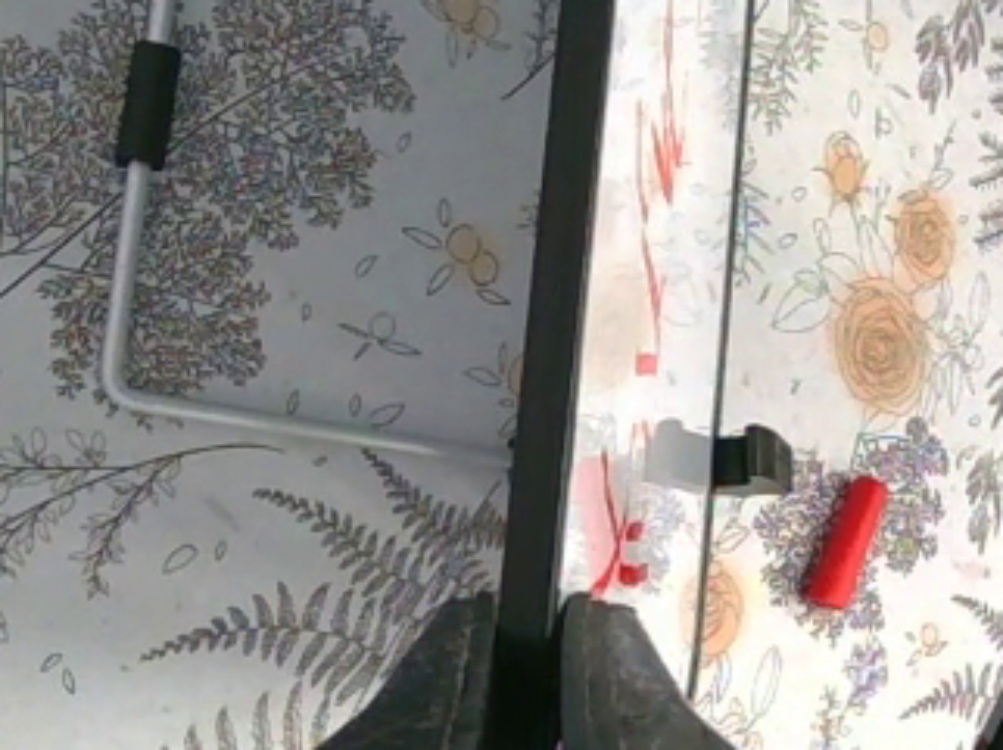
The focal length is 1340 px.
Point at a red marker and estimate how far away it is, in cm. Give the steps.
Position in the image: (836, 567)
Edges: (825, 604), (868, 477)
Size in the image = sqrt((868 - 825)^2 + (604 - 477)^2) = 134 px
Actual size ≈ 4.1 cm
Depth = focal length * actual size / size in the image = 1340 * 4.1 / 134 = 41.0 cm
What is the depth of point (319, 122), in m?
0.313
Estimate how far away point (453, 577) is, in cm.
32.6
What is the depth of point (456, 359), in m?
0.330
